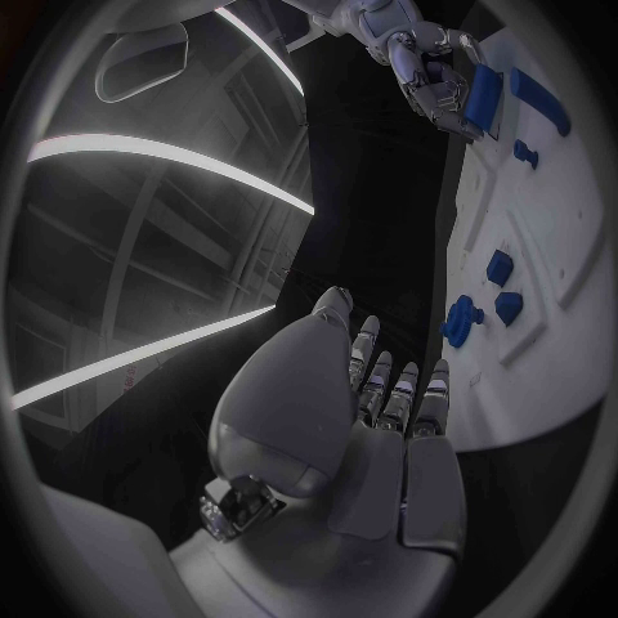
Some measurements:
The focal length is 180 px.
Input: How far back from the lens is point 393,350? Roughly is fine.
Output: 1.0m
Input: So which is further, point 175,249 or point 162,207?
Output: point 175,249
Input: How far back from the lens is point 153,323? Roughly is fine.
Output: 1.7m
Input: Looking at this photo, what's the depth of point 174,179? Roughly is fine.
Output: 1.5m
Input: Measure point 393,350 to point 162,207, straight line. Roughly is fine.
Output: 2.4m
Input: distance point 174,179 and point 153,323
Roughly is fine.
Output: 1.4m
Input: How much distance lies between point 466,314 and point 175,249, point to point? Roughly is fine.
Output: 2.4m
